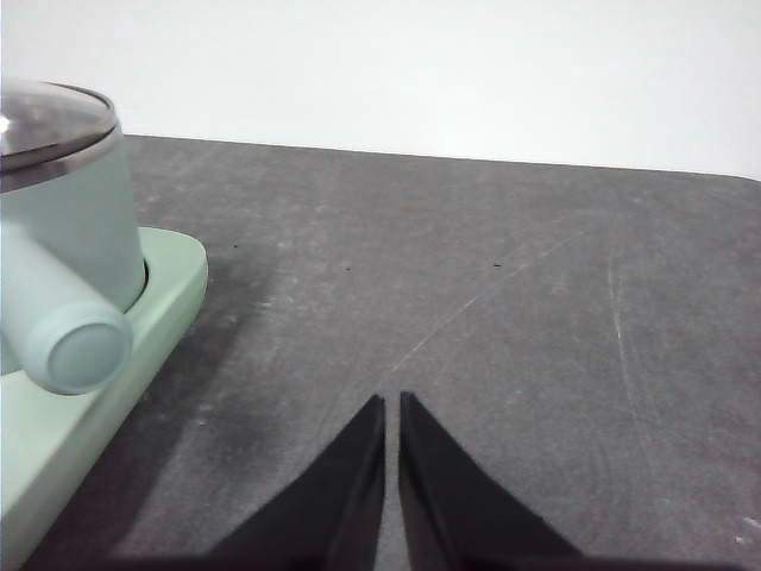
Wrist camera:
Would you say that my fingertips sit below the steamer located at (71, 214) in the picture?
Yes.

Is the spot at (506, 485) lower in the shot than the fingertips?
Yes.

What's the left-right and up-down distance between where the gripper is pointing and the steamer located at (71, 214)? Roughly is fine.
135 millimetres left and 17 millimetres up should do it.

